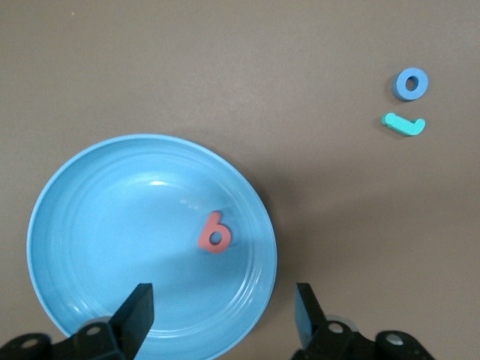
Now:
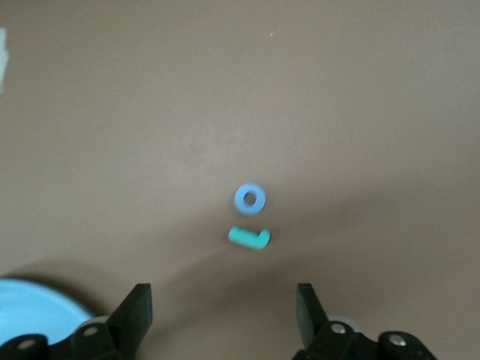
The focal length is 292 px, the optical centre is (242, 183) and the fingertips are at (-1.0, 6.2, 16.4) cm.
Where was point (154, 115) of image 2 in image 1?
out of view
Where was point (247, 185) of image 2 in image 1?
[412, 70]
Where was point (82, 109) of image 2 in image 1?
out of view
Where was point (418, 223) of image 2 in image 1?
out of view
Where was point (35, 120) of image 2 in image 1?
out of view
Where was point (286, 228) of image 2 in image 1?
[440, 120]
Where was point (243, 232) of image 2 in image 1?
[398, 118]
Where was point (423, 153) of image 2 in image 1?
out of view
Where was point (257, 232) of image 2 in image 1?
[412, 120]
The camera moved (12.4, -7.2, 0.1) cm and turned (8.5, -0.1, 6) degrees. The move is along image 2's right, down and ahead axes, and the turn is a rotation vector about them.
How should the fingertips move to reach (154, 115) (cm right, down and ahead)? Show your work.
Match in image 1: out of view, so can't triangulate
Depth ≈ 24.4 cm
Right of the camera = (x − centre x) × depth / focal length = (154 − 242) × 24.4 / 292 = -7.4 cm
Down from the camera = (y − centre y) × depth / focal length = (115 − 183) × 24.4 / 292 = -5.7 cm
From the fingertips = (right, down, depth) − fingertips = (-7.4, -5.7, 24.4) − (-1.0, 6.2, 16.4) = (-6.4, -11.9, 8.0) cm
Would closing now pinch that exact spot? no
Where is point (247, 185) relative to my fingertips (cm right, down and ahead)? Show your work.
Match in image 1: (412, 70)
Lens distortion: small
Without the rotation = (412, 70) rotated by (-8.5, 0.1, -6) degrees = (395, 101)
Shift in x = 395 − 247 = 148 px
Pixels from centre = 395 − 242 = 153 px
Depth = (focal length × move right − pixels from centre × move ahead) / shift = (292 × 12.4 − 153 × 0.1) / 148 = (3620.8 − 15.3) / 148 = 3605.5 / 148 = 24.4 cm
Right of the camera = (x − centre x) × depth / focal length = (247 − 242) × 24.4 / 292 = 0.4 cm
Down from the camera = (y − centre y) × depth / focal length = (185 − 183) × 24.4 / 292 = 0.2 cm
From the fingertips = (right, down, depth) − fingertips = (0.4, 0.2, 24.4) − (-1.0, 6.2, 16.4) = (1.4, -6.0, 8.0) cm
Would closing now pinch that exact spot? no
